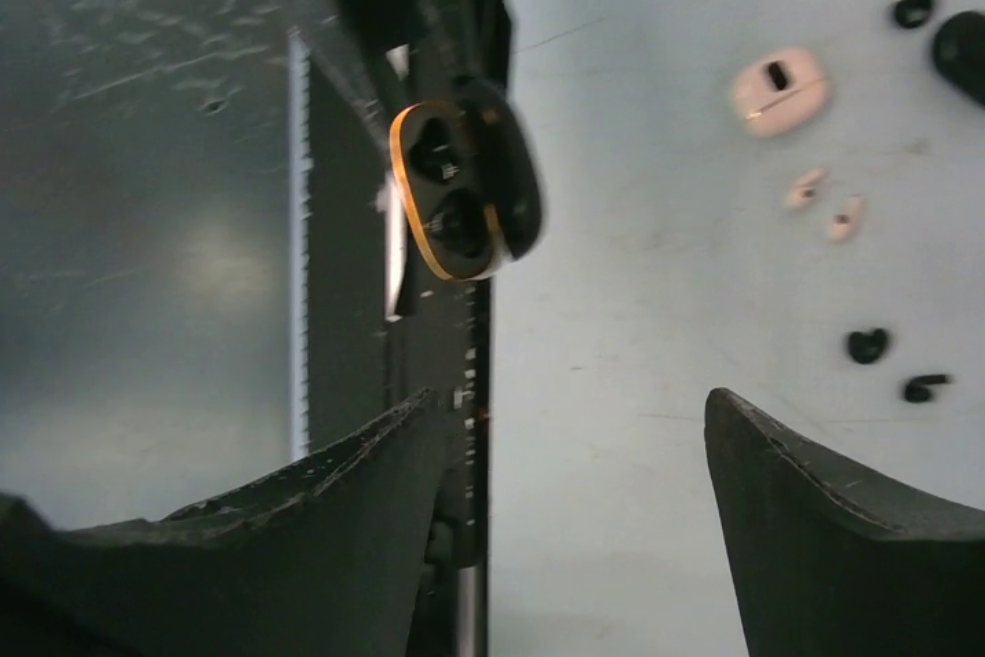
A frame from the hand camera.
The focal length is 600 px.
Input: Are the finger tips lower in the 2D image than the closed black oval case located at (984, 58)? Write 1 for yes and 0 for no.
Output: 1.
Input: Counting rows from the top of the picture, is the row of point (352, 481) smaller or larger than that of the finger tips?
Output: Larger.
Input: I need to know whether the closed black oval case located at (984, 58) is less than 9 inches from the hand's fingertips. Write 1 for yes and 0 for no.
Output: 0
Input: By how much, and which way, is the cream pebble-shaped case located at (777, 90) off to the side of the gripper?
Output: 4.7 inches to the right.
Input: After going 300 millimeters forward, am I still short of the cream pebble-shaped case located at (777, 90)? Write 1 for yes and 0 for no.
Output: 0
